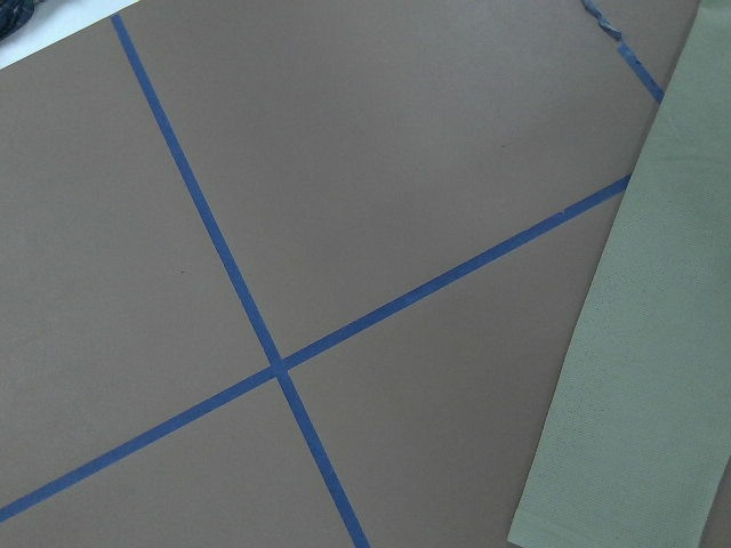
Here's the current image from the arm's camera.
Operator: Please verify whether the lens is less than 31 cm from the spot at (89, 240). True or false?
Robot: False.
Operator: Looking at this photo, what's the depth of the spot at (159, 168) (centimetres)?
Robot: 48.4 cm.
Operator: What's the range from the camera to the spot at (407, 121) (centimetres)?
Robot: 47.7 cm.
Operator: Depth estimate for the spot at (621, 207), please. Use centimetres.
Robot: 44.1 cm.
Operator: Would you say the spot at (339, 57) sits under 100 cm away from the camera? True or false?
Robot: True.
